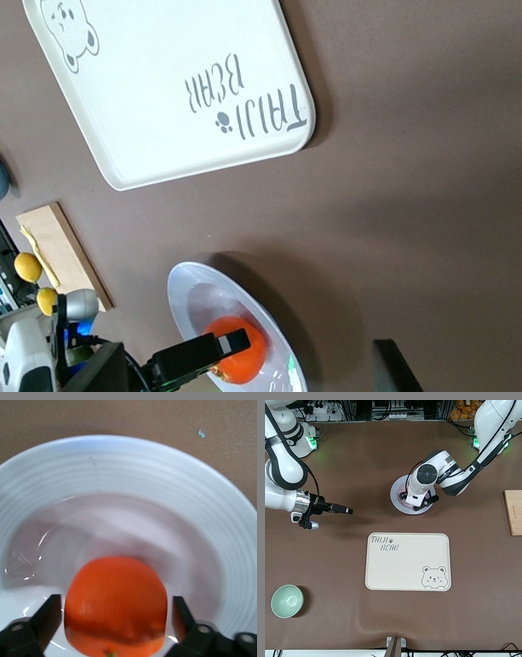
**Question:** side-to-side offset of the plate located at (188, 290) from fingertips
Roughly is fine. Answer in a sentence.
**Answer:** The side offset from the fingertips to the plate located at (188, 290) works out to 93mm to the left.

**Question:** Measured only along the gripper's pointing direction, how far away from the fingertips is the plate located at (188, 290)? Roughly is fine. Answer in a sentence.
**Answer:** Ignoring sideways offset, the plate located at (188, 290) is ahead of the fingertips along the gripper's axis by 326mm.

